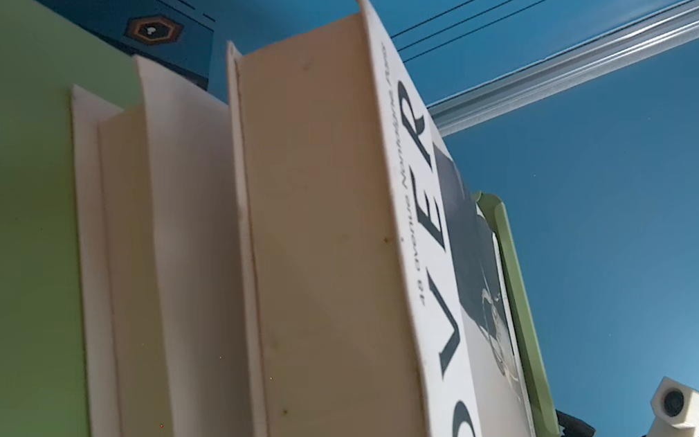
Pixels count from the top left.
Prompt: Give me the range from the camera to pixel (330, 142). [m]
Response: 0.118 metres

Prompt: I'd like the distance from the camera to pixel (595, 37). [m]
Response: 0.688 metres

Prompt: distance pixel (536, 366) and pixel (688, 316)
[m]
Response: 0.521 metres

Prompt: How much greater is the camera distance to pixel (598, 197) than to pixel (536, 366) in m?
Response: 0.395 metres

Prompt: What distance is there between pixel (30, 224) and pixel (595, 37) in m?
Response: 0.767 metres

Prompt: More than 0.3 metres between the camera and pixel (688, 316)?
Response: Yes

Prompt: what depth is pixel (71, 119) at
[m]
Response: 0.157 metres

